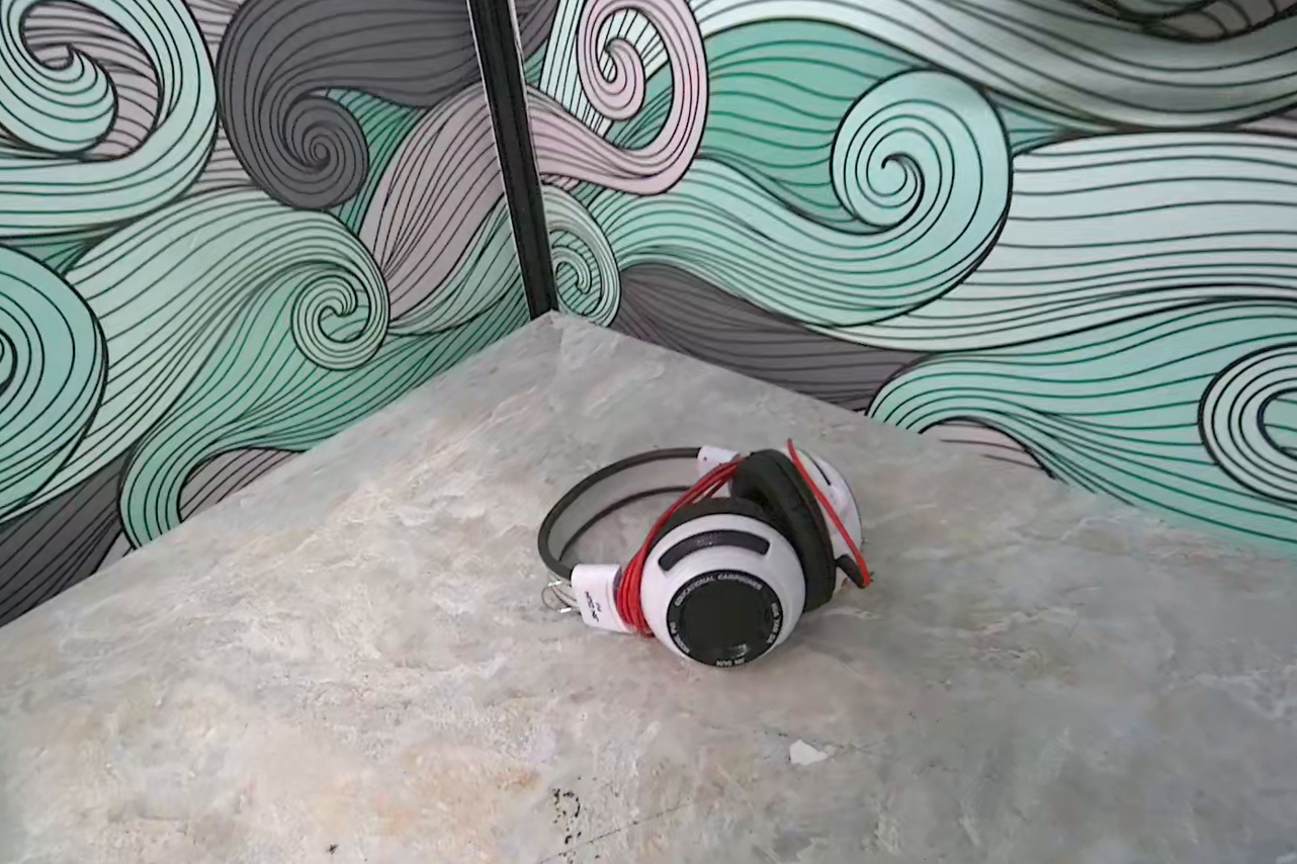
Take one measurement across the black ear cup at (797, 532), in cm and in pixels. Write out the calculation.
Real size: about 9.3 cm
Edges: (745, 456), (833, 585)
Size in the image = sqrt((833 - 745)^2 + (585 - 456)^2) = 156 px
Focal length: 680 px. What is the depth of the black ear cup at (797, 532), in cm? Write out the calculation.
Depth = focal length * real size / size in the image = 680 * 9.3 / 156 = 40.5 cm
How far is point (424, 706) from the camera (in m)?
0.453
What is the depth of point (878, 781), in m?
0.375
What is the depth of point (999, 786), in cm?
36.3
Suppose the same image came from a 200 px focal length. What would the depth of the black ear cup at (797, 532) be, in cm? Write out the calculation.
Depth = focal length * real size / size in the image = 200 * 9.3 / 156 = 11.9 cm
